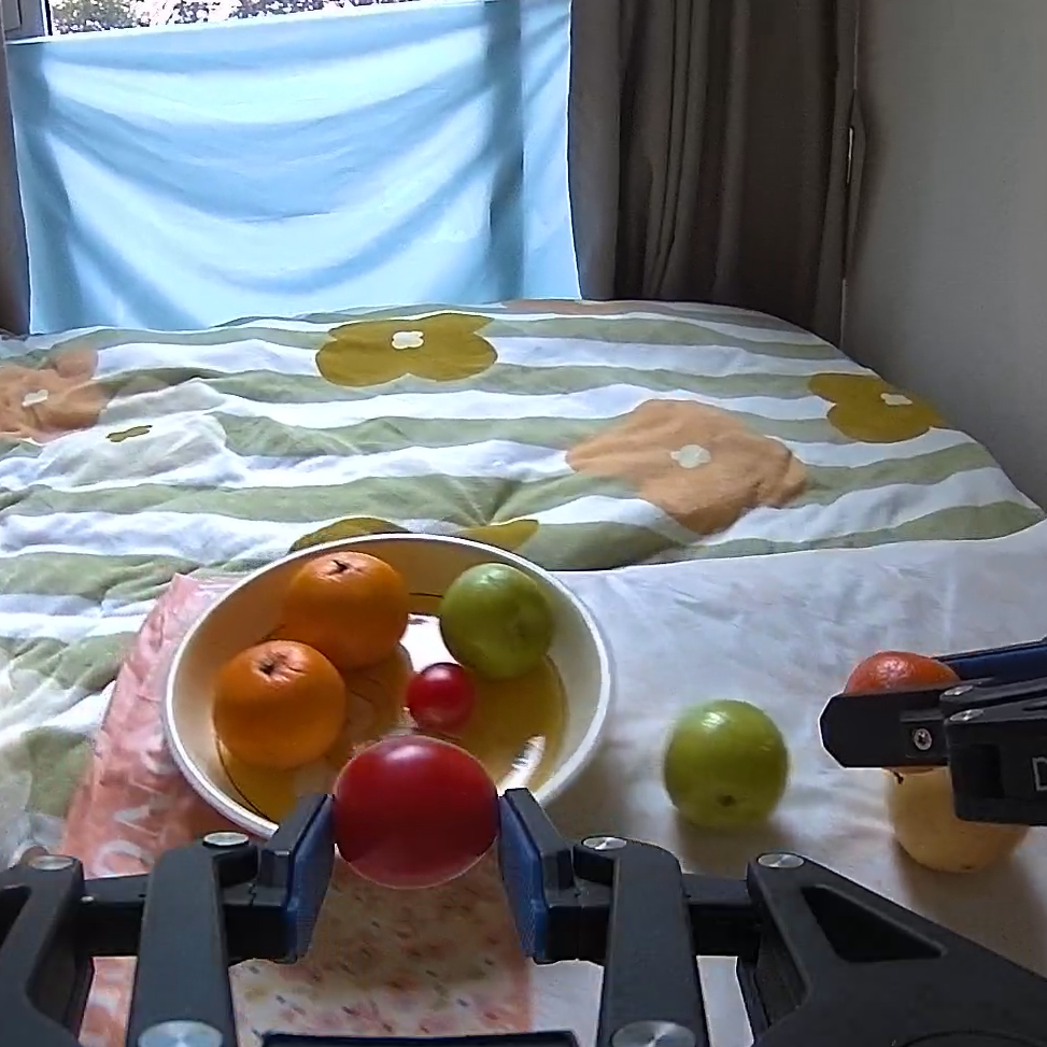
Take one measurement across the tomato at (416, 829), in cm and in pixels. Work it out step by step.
Physical span ≈ 2.9 cm
Endpoints: (416, 734), (416, 888)
Span in pixels = 888 - 734 = 154 px
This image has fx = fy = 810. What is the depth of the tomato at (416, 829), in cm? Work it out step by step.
Depth = focal length · physical span / span in pixels = 810 · 2.9 / 154 = 15.3 cm
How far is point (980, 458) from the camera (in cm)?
83.3
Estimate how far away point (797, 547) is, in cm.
79.5
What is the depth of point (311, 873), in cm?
12.1
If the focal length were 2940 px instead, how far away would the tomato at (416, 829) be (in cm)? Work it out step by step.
Depth = focal length · physical span / span in pixels = 2940 · 2.9 / 154 = 55.4 cm
